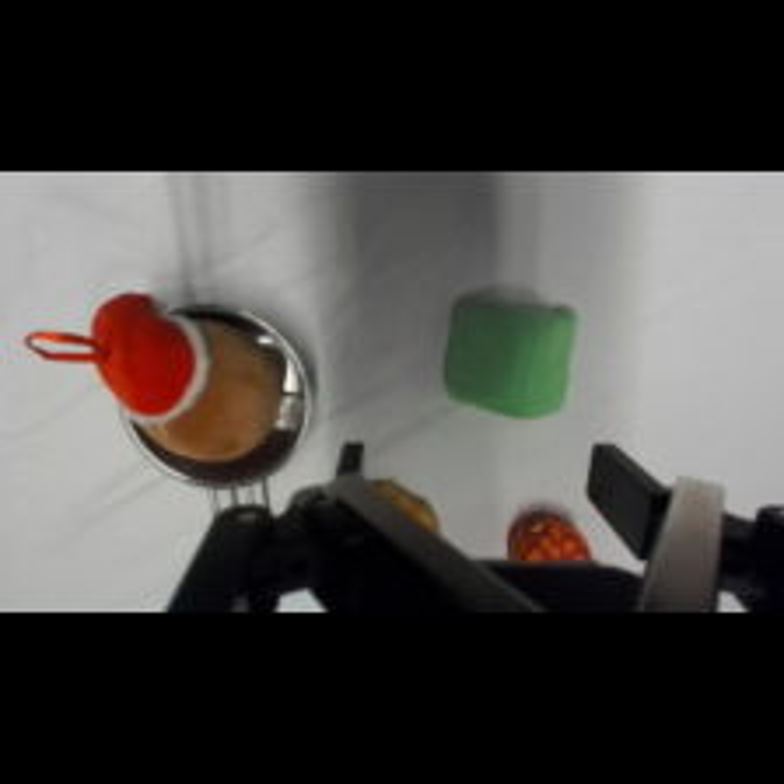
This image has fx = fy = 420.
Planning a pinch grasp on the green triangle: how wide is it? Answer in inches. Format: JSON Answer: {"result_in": 3.7}
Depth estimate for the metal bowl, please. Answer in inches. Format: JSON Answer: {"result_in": 12.8}
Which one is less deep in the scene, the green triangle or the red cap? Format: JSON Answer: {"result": "red cap"}
